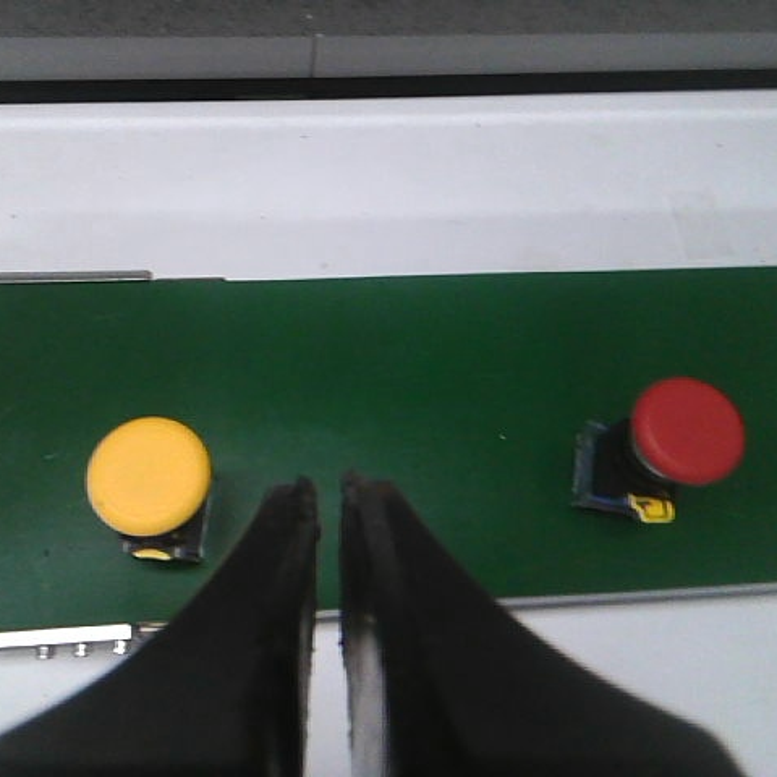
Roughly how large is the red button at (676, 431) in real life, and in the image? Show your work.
Real size ≈ 3.9 cm
Opposite edges: (633, 431), (743, 431)
Apparent size = 743 − 633 = 110 px
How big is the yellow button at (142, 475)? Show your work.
Real size ≈ 4.3 cm
Opposite edges: (88, 475), (209, 475)
Apparent size = 209 − 88 = 121 px
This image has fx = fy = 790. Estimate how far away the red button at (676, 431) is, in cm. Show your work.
Depth = focal length × real size ÷ apparent size = 790 × 3.9 ÷ 110 = 28.0 cm
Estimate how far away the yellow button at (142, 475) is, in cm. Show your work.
Depth = focal length × real size ÷ apparent size = 790 × 4.3 ÷ 121 = 28.1 cm
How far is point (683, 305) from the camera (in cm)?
37.0
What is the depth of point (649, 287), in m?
0.37
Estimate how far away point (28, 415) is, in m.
0.33
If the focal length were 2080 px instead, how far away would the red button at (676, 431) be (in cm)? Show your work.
Depth = focal length × real size ÷ apparent size = 2080 × 3.9 ÷ 110 = 73.7 cm
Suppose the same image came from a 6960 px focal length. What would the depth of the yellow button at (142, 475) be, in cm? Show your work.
Depth = focal length × real size ÷ apparent size = 6960 × 4.3 ÷ 121 = 247.3 cm
